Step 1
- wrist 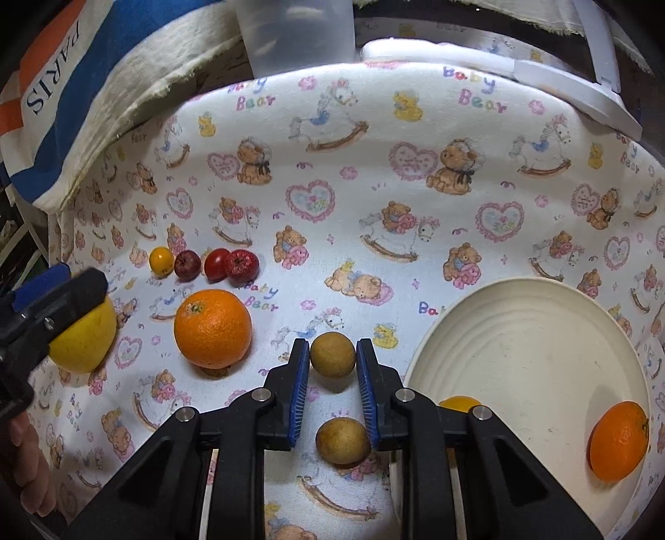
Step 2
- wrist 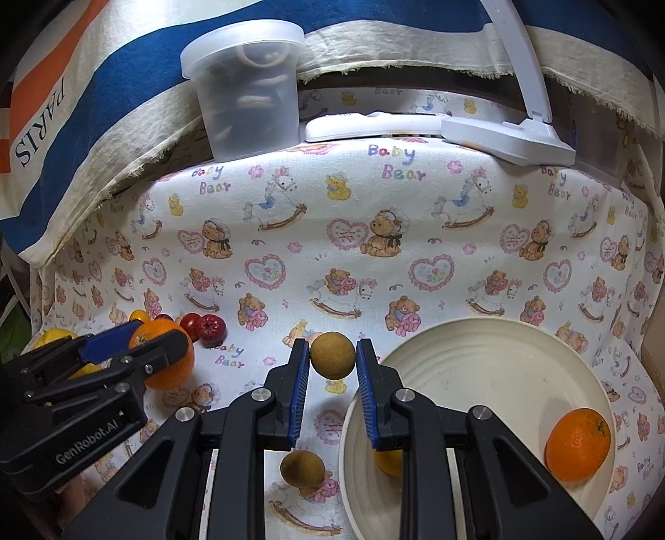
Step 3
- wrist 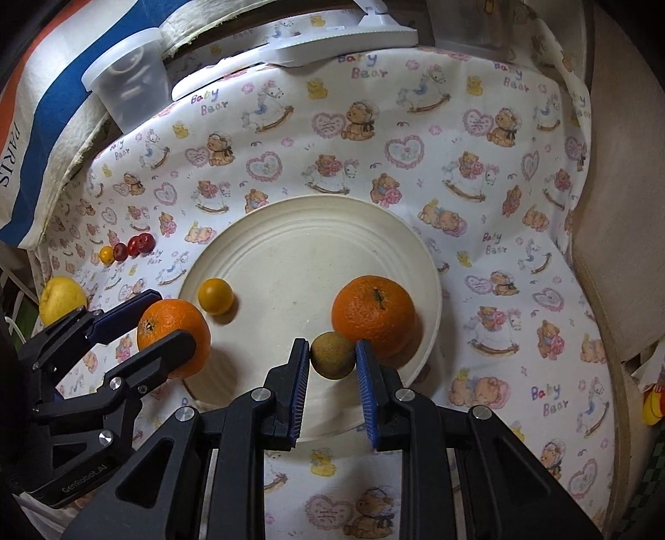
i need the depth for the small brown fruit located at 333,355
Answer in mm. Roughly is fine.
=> 119 mm
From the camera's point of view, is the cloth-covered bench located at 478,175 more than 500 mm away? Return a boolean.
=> False
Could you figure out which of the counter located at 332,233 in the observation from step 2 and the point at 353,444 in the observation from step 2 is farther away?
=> The counter located at 332,233 in the observation from step 2
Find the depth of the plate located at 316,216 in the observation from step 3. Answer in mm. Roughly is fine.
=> 225 mm
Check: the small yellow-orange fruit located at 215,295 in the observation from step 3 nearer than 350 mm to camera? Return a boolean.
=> True
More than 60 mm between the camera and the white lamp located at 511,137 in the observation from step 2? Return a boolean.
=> True
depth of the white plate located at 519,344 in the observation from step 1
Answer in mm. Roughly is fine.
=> 127 mm
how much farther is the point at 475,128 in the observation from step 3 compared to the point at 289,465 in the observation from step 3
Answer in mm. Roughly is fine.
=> 41 mm
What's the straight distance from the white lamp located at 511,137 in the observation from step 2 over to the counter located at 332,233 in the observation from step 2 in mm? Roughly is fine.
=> 142 mm
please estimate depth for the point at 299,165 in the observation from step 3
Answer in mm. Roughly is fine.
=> 222 mm
